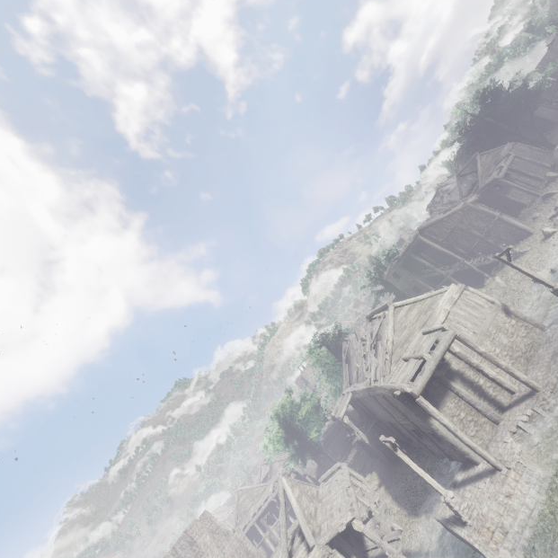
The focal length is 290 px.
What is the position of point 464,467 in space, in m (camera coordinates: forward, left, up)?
(16.32, -10.50, -10.67)

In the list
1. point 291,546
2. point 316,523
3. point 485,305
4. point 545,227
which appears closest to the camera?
point 316,523

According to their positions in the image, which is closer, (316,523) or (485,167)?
(316,523)

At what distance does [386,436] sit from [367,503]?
941cm

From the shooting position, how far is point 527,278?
1005 inches

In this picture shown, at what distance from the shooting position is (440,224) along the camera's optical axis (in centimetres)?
3358

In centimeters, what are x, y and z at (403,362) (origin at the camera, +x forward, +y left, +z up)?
(1829, -797, -531)

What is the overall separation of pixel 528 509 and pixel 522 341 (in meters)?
9.64

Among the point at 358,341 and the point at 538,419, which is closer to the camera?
the point at 538,419

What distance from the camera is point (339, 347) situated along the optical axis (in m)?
38.2

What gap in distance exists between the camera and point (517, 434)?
14.9 meters

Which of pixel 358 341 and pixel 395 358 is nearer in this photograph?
pixel 395 358

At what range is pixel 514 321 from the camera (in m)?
19.1

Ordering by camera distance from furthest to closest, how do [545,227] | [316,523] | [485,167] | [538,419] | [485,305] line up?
[485,167] → [545,227] → [485,305] → [316,523] → [538,419]

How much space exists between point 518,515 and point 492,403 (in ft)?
19.0

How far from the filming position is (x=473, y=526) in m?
12.9

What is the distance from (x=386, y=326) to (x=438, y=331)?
10.1ft

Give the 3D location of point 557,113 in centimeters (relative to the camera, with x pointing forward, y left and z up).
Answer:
(4609, -4475, 2648)

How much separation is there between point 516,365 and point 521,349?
1198 mm

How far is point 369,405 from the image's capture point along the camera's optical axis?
80.9ft

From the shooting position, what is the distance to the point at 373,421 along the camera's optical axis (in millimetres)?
25966

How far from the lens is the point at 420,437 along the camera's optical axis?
1982cm

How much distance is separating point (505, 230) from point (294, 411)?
31.9 meters
